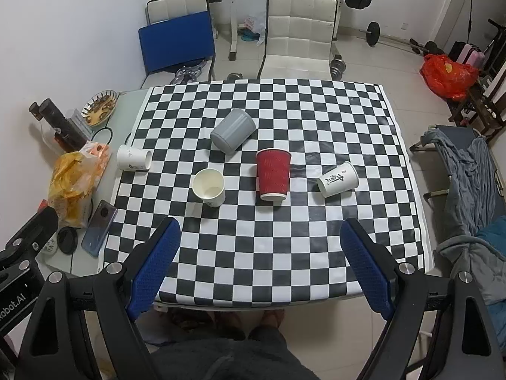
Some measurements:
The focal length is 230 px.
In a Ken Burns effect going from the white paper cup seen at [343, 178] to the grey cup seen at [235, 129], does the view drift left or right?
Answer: left
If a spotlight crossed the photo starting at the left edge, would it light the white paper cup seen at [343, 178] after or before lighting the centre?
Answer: after
